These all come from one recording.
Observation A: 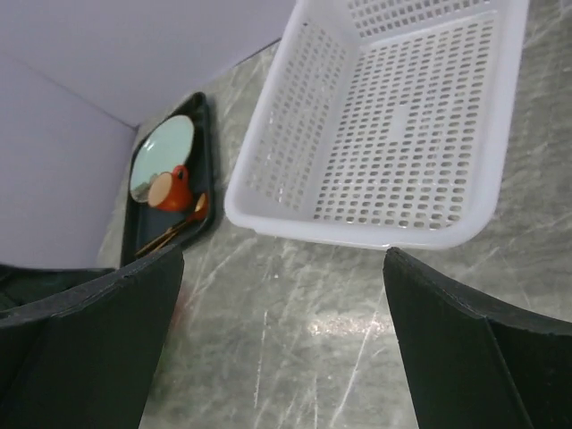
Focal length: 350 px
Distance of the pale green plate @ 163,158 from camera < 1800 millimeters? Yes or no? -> Yes.
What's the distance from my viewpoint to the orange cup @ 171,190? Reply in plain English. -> Maybe 573 millimeters.
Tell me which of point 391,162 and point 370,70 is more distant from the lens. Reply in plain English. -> Point 370,70 is more distant.
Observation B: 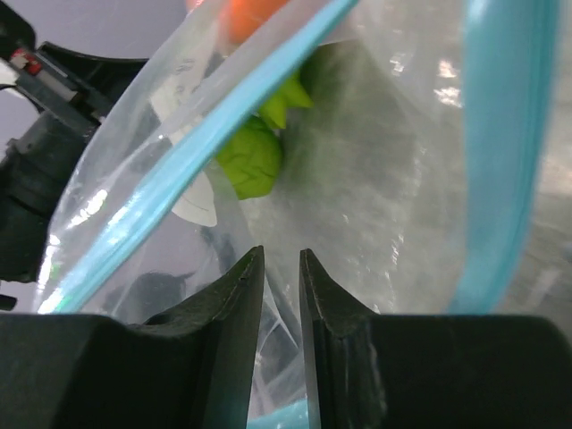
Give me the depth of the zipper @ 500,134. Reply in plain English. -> 126 millimeters.
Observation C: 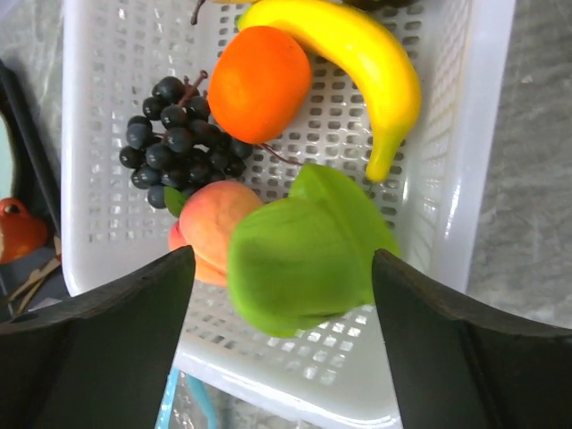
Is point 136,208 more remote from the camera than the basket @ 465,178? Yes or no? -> Yes.
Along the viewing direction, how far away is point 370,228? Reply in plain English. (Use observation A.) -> Estimated at 267 millimeters.
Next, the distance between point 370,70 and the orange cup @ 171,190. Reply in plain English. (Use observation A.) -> It comes to 356 millimeters.
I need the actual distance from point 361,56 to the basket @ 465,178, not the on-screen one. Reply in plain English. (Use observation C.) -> They're about 112 millimeters apart.
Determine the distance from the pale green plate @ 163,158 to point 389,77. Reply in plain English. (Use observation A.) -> Around 481 millimeters.
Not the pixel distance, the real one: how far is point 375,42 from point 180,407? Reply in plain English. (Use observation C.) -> Estimated: 378 millimeters.
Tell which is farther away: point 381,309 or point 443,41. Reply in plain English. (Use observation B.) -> Point 381,309 is further.
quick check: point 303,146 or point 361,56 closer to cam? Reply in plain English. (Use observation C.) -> That's point 361,56.
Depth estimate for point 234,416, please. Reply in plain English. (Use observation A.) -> I'd estimate 400 millimeters.
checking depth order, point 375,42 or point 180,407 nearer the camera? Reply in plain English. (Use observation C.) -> point 375,42
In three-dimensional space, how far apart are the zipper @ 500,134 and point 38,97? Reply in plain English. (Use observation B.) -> Straight line: 249 millimeters.
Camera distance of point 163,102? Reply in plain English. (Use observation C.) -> Approximately 257 millimeters.
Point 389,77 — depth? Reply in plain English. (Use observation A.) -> It's about 447 millimeters away.
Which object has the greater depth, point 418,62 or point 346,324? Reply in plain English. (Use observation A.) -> It would be point 418,62.
